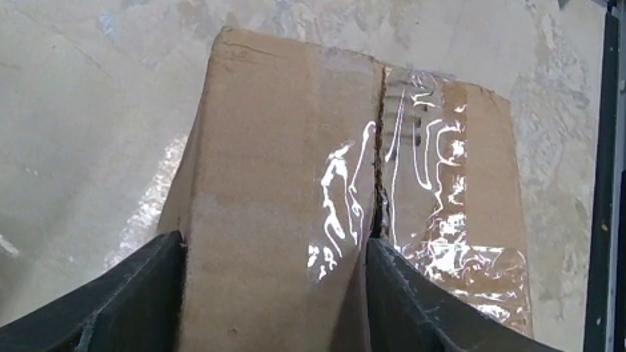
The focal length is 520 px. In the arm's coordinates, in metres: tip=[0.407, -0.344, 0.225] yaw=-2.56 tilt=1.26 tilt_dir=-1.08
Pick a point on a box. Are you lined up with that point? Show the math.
Box: pixel (307, 127)
Where the gripper would land if lowered straight down: (272, 247)
Offset right in the picture: about 0.006 m
Offset up in the picture: about 0.033 m
Picture right, in the arm's axes = (cos(yaw), sin(yaw)) = (cos(-2.56), sin(-2.56)) = (-0.836, -0.549)
Picture up, in the arm's axes = (-sin(yaw), cos(yaw)) = (0.549, -0.836)
Move = offset right * picture right + offset up * picture up = 0.006 * (-0.836, -0.549) + 0.033 * (0.549, -0.836) = (0.013, -0.031) m
Goal = tip + move = (0.407, -0.344) + (0.013, -0.031) = (0.420, -0.375) m
Length of the move = sqrt(0.013^2 + (-0.031)^2) = 0.034 m
Lined up (within 0.02 m)? 0.034 >= 0.02, so no
